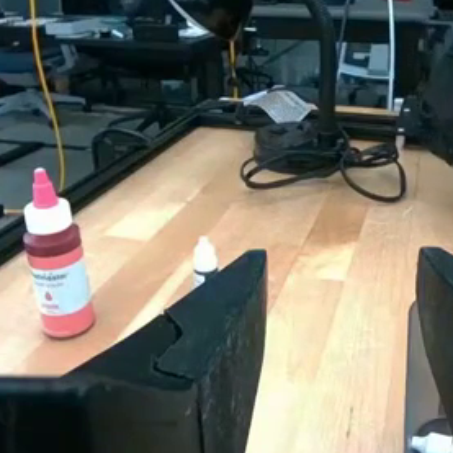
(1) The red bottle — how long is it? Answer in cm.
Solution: It's 11.8 centimeters long.
